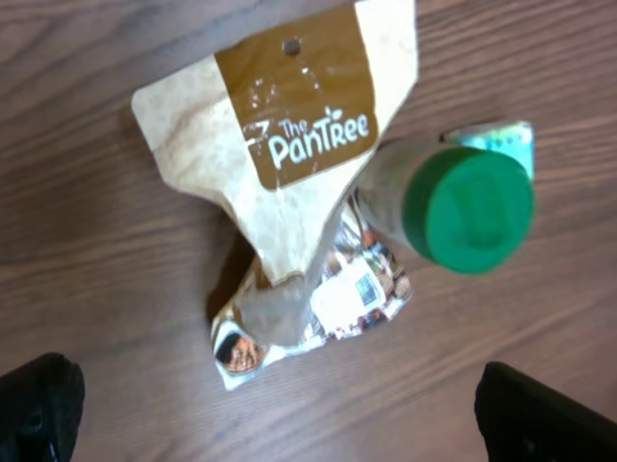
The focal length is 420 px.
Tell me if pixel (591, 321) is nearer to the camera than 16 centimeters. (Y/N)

N.

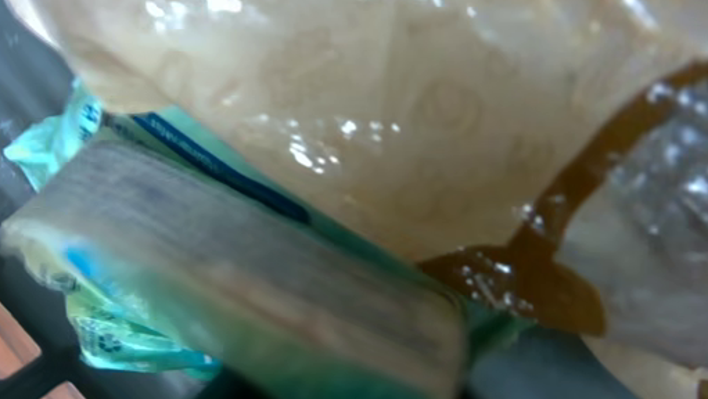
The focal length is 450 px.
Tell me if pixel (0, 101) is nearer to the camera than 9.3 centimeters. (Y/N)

N.

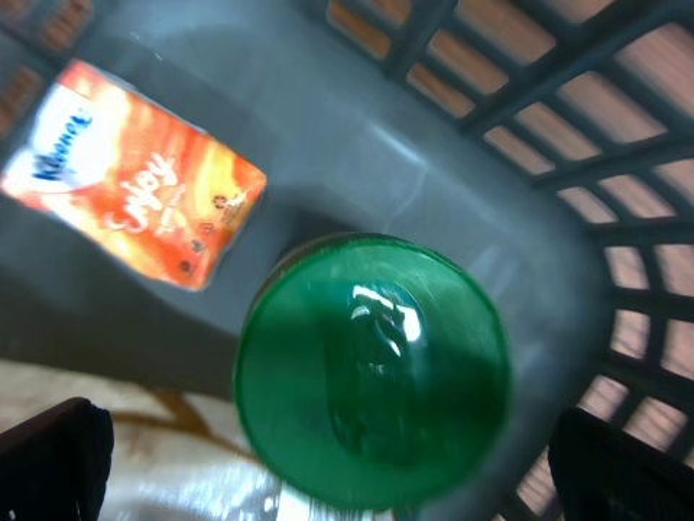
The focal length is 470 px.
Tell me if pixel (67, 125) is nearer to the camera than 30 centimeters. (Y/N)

Y.

